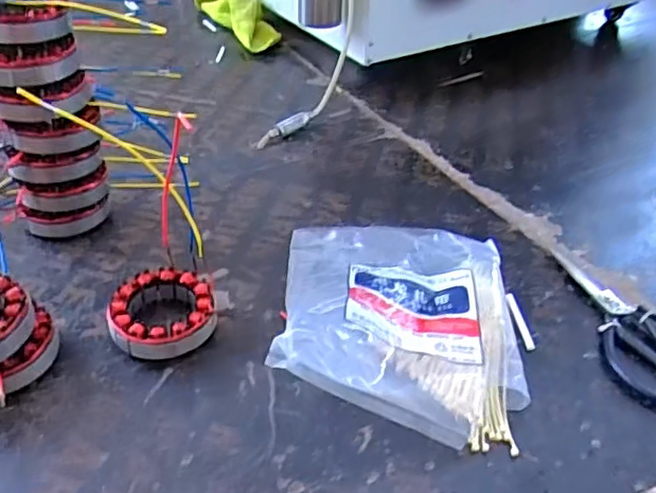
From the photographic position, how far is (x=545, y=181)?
741 mm

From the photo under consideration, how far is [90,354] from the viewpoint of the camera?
494 mm

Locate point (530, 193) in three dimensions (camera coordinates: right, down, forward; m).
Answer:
(0.239, -0.063, 0.717)

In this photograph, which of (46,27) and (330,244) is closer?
(46,27)

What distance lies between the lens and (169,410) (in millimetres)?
456

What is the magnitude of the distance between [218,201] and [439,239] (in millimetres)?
246

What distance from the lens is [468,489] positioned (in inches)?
16.46

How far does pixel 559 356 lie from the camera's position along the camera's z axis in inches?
20.49

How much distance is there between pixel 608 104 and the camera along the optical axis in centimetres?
99.6

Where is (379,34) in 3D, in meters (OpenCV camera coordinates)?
(0.075, -0.306, 0.874)

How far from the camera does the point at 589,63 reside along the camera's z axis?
1130mm

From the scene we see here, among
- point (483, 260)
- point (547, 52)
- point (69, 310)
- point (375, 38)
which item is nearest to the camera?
point (69, 310)

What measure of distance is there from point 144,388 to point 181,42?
2.351ft

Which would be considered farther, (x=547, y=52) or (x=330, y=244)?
(x=547, y=52)

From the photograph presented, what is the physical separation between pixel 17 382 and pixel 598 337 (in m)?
0.481

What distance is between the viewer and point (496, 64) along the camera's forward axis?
1041mm

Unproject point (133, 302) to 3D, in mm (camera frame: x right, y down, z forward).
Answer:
(-168, 48, 522)

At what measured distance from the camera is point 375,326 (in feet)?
1.594

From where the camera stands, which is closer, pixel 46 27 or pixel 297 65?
pixel 46 27

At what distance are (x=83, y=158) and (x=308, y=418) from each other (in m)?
0.323

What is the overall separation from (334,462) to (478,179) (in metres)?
0.425

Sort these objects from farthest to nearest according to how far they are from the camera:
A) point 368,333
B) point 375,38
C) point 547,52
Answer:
point 547,52, point 375,38, point 368,333

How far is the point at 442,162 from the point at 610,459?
41.3 centimetres
